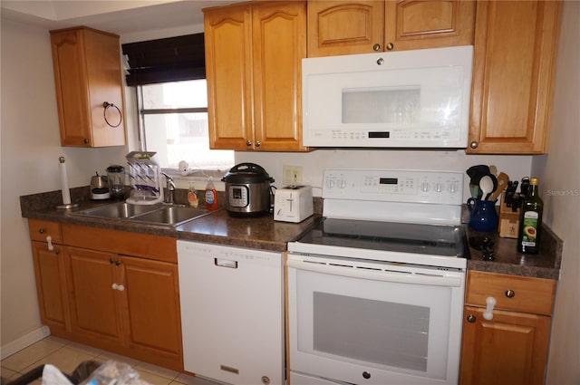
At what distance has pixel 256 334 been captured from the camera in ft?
5.93

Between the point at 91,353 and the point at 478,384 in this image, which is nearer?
the point at 478,384

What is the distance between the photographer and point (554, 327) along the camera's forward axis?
1386 mm

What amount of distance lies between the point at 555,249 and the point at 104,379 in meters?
1.56

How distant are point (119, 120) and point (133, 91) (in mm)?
279

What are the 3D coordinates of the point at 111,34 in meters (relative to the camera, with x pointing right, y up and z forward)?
(-1.29, 1.14, 2.60)

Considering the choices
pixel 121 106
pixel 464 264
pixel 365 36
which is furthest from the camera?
pixel 121 106

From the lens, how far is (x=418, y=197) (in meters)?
2.00

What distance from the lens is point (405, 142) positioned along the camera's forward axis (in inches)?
67.5

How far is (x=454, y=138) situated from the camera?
164 cm

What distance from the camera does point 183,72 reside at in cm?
253

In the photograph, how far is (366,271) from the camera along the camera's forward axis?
1557mm

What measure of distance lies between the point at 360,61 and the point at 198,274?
134 centimetres

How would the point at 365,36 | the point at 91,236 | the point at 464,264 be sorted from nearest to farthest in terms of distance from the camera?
the point at 464,264 < the point at 365,36 < the point at 91,236

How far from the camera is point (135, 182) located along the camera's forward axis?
8.91ft

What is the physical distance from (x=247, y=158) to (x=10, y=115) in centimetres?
152

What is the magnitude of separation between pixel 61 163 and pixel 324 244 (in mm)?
1935

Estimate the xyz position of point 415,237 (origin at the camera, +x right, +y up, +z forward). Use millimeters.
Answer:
(608, -220, 1750)

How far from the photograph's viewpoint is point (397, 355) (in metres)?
1.60

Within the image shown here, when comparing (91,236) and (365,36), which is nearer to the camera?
(365,36)

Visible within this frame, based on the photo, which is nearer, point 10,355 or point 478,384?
point 478,384

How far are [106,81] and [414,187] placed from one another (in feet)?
7.28

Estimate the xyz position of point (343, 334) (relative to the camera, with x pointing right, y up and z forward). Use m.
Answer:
(0.25, -0.66, 1.67)
